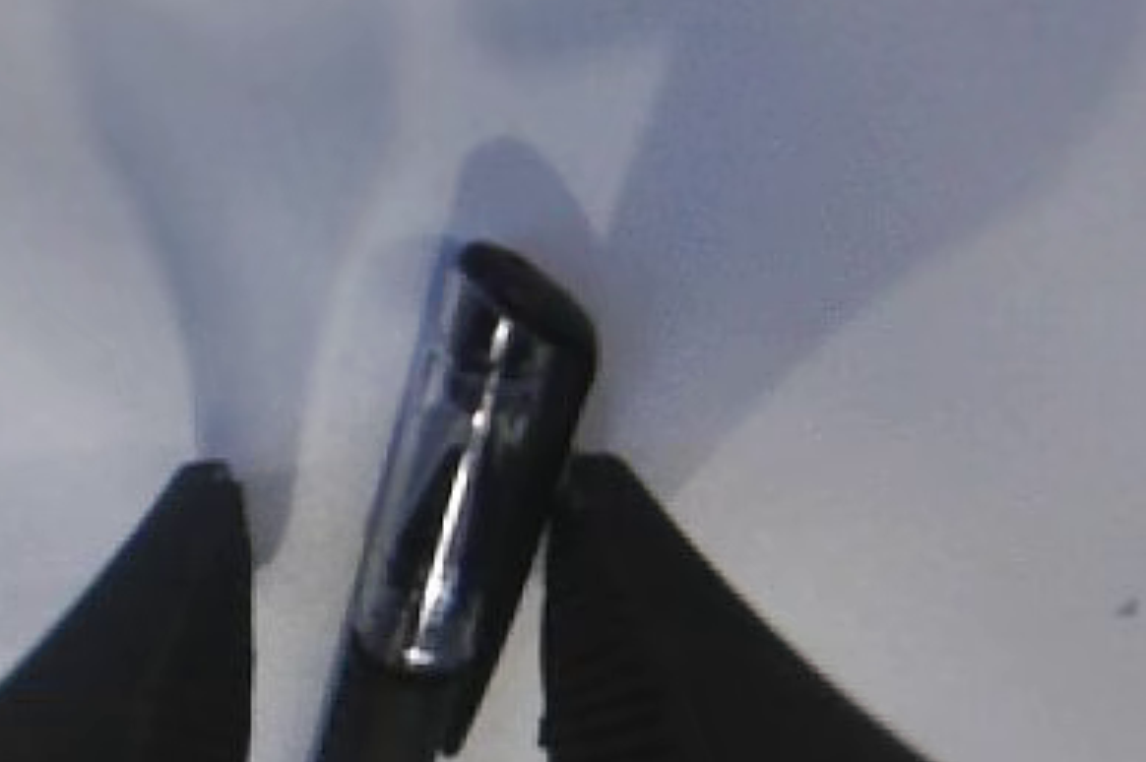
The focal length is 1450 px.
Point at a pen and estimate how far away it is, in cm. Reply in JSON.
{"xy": [509, 349], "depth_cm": 10.7}
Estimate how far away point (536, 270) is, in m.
0.109
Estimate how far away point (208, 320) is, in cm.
11.6
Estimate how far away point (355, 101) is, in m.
0.106
